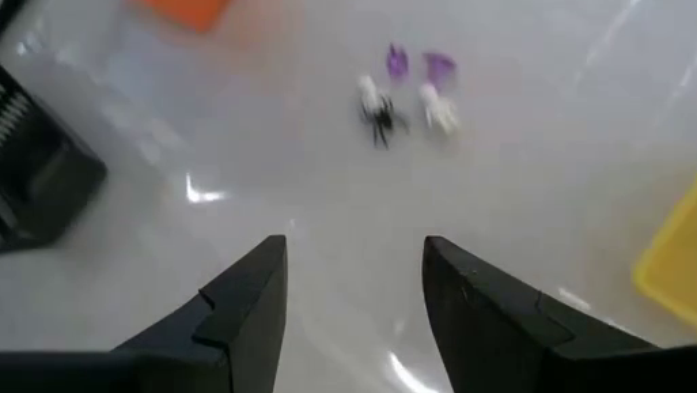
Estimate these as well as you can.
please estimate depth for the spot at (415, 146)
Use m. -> about 0.29 m
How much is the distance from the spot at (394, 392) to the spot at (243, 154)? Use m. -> about 0.19 m
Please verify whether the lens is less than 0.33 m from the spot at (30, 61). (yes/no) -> no
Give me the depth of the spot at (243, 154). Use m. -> about 0.33 m
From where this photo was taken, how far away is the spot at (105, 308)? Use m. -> about 0.33 m
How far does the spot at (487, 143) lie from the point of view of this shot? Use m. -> about 0.28 m
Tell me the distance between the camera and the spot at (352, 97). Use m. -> about 0.31 m
